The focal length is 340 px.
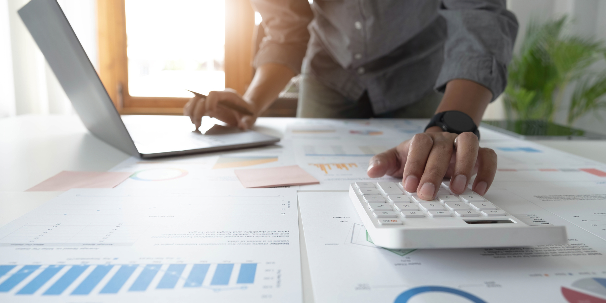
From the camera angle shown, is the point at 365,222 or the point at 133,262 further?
the point at 365,222

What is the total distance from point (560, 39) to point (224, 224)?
3049 mm

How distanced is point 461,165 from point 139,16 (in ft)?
10.0

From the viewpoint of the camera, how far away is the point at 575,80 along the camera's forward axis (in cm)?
269

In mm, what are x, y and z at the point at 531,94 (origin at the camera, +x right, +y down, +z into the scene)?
(1627, -409, 2457)

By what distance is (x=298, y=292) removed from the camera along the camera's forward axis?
8.6 inches

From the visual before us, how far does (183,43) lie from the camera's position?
292cm

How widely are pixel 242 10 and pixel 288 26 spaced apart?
199 centimetres

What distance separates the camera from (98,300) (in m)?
0.21

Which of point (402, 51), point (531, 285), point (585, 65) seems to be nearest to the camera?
point (531, 285)

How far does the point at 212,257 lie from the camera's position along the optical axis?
257mm

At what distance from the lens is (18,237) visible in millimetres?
284

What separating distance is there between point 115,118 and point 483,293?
0.53 meters

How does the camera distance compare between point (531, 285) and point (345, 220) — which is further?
point (345, 220)

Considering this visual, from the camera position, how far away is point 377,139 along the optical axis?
75cm

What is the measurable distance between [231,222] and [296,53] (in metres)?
0.84

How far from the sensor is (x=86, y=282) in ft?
0.74

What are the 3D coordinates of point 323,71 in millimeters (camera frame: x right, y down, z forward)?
(68, -266, 1144)

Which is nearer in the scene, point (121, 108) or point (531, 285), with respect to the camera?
point (531, 285)

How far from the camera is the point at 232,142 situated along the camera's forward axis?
65cm

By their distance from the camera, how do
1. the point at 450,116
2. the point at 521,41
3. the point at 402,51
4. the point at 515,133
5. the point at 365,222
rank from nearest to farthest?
the point at 365,222 < the point at 450,116 < the point at 515,133 < the point at 402,51 < the point at 521,41

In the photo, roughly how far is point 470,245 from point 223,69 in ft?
9.74

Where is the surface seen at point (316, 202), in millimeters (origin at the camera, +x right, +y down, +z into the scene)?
(14, 55, 377)
